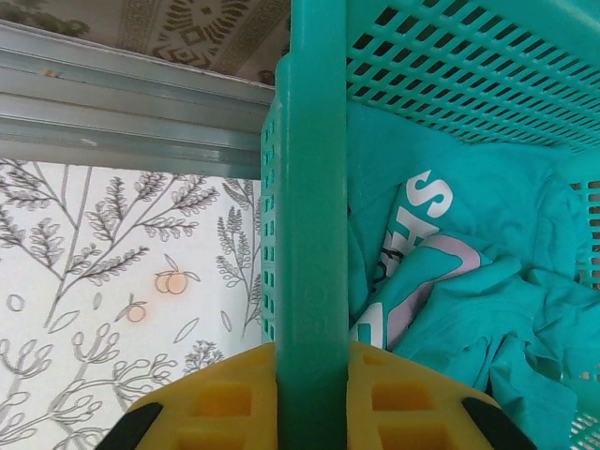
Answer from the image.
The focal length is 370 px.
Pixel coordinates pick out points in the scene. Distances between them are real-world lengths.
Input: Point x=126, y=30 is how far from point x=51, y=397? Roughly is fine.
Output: Approx. 17 cm.
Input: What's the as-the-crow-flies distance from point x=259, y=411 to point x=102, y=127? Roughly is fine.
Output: Approx. 14 cm.
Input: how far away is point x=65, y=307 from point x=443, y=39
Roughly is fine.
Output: Approx. 18 cm.
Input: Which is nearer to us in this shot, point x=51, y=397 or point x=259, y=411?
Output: Point x=259, y=411.
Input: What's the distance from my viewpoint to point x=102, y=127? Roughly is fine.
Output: Approx. 15 cm.
